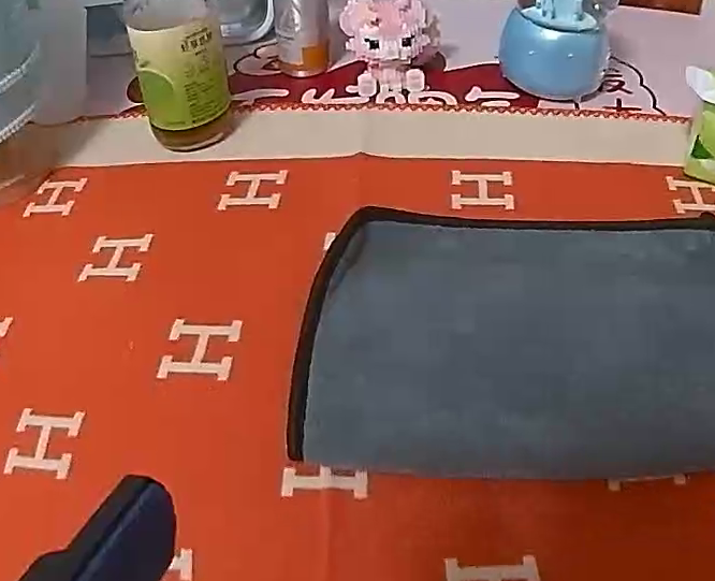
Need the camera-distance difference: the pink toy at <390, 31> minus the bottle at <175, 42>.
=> approximately 8.7 cm
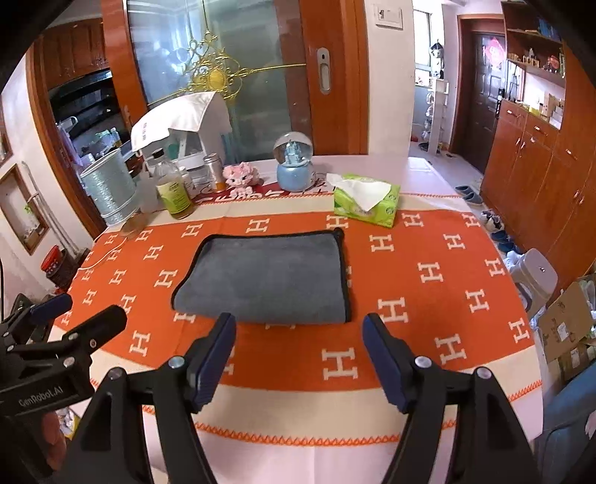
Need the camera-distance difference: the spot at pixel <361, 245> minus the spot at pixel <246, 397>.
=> approximately 16.8 cm
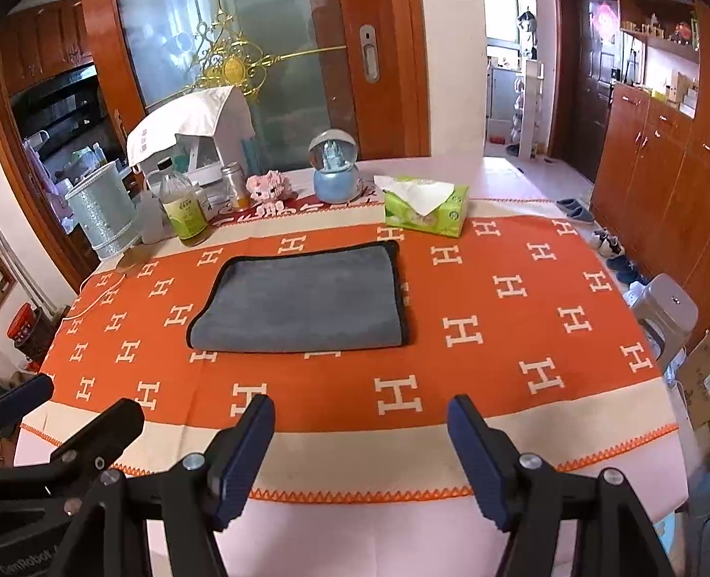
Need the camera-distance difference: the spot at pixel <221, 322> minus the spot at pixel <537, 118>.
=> approximately -194.3 cm
